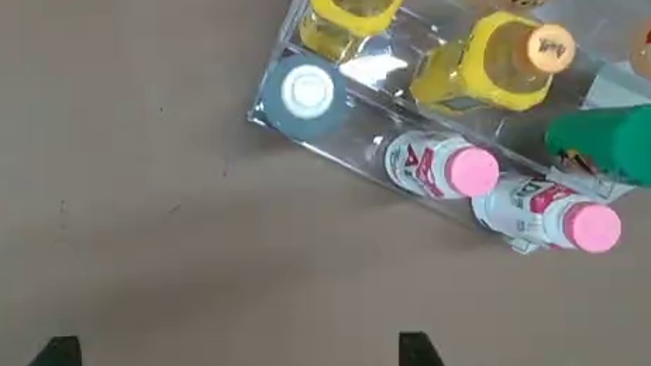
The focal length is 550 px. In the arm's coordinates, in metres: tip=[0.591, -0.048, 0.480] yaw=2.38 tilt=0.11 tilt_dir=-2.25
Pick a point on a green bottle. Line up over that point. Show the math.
Green bottle: pixel (647, 145)
Going straight down, the gripper lands at: (273, 191)
Error right in the picture: about 0.281 m
Error up in the picture: about 0.052 m
Picture right, in the arm's axes = (cos(yaw), sin(yaw)) = (cos(2.38), sin(2.38)) = (-0.724, 0.690)
Picture up, in the arm's axes = (-sin(yaw), cos(yaw)) = (-0.690, -0.724)
Move = error right * picture right + error up * picture up = 0.281 * (-0.724, 0.690) + 0.052 * (-0.690, -0.724) = (-0.239, 0.156) m
Target = tip + move = (0.591, -0.048) + (-0.239, 0.156) = (0.352, 0.108) m
Distance to move = sqrt((-0.239)^2 + 0.156^2) = 0.285 m
Already lined up (within 0.02 m)? 0.285 >= 0.02, so no
